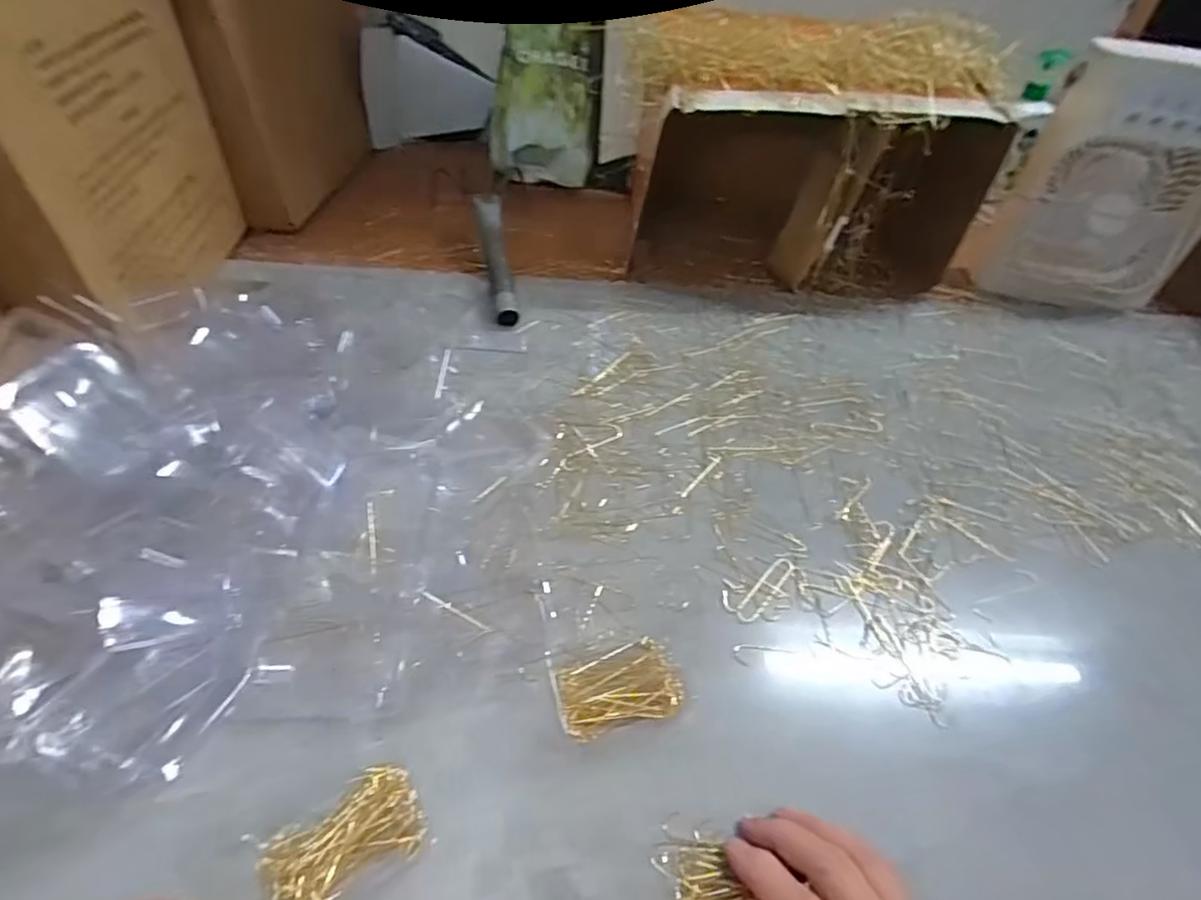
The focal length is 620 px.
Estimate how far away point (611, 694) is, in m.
0.36
